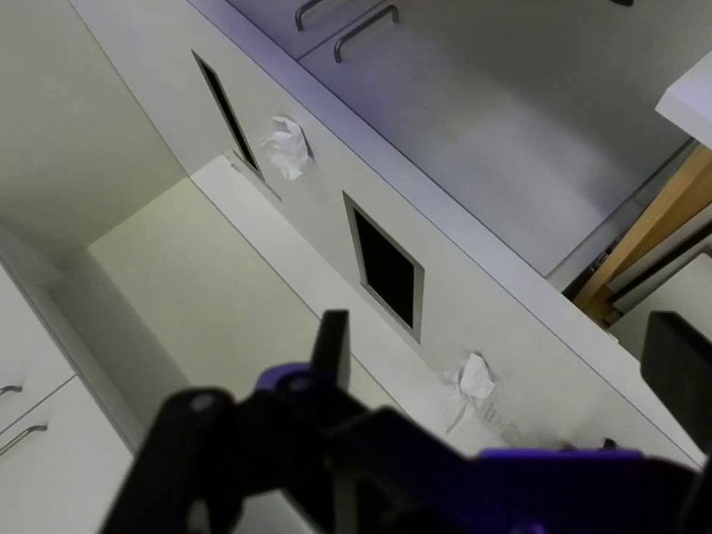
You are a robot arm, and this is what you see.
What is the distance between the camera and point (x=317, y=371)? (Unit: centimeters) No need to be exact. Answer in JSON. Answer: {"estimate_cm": 12}
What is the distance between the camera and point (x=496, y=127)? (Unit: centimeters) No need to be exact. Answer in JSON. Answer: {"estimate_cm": 67}
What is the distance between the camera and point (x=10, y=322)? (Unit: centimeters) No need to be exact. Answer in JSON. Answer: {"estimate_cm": 96}
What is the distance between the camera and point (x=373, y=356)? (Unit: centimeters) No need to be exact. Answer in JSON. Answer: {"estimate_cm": 113}
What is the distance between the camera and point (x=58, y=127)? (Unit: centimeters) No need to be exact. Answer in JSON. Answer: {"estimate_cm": 113}
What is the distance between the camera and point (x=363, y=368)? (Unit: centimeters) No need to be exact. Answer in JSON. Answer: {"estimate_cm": 112}
